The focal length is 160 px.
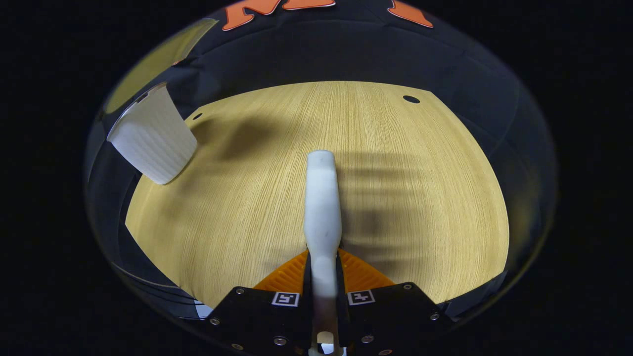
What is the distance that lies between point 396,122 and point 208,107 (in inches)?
24.25

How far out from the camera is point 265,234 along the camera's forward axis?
169mm

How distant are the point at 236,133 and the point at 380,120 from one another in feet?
0.949

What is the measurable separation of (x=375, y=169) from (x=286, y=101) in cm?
28.5

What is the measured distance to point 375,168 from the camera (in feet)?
0.664

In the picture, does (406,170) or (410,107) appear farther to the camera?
(410,107)

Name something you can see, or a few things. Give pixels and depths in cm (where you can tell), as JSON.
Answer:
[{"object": "table", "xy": [237, 212], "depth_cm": 18.9}, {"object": "white broom", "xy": [322, 202]}, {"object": "bin", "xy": [154, 141]}]

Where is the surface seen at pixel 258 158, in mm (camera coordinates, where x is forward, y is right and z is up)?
(234, -93, 41)

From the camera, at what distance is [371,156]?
21.5 cm

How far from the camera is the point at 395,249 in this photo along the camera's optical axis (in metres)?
0.143

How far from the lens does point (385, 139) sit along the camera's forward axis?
0.233m

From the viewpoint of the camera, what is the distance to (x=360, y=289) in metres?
0.078

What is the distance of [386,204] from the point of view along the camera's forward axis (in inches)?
6.81

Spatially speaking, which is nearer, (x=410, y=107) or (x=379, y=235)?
(x=379, y=235)

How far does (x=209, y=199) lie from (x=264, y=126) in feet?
0.607

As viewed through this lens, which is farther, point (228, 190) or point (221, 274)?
point (228, 190)

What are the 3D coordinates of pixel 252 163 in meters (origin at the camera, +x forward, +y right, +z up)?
(0.230, -0.101, 0.033)

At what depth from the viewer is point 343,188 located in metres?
0.191
